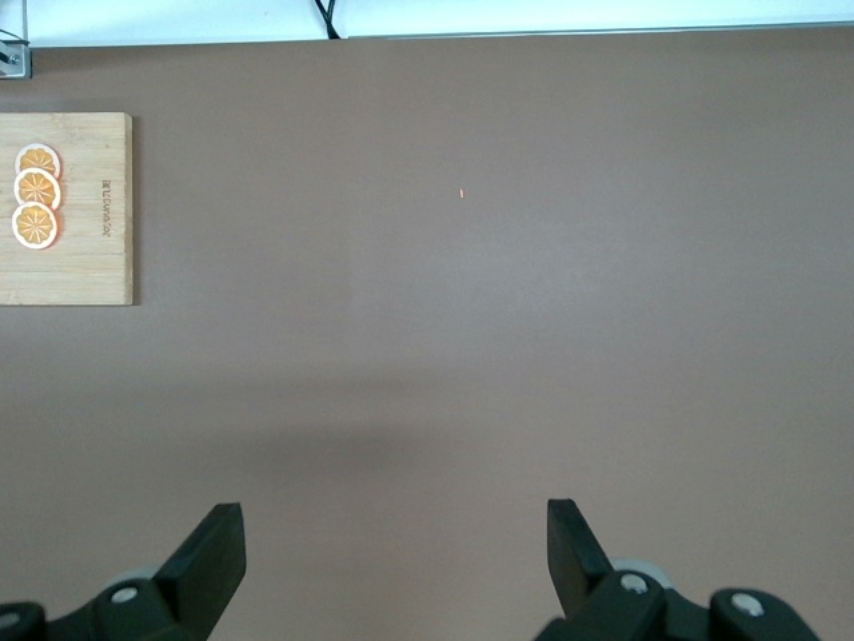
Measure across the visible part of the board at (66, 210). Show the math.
Actual size ≈ 23.4 cm
Endpoints: (66, 114), (66, 303)
Size in the image = 303 - 114 = 189 px
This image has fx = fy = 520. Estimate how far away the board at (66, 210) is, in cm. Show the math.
Distance from the camera = focal length * actual size / size in the image = 520 * 23.4 / 189 = 64.4 cm
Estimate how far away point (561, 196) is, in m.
0.625
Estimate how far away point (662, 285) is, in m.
0.623
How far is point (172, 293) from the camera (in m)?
0.645
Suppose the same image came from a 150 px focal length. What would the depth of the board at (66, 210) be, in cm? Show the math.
Distance from the camera = focal length * actual size / size in the image = 150 * 23.4 / 189 = 18.6 cm
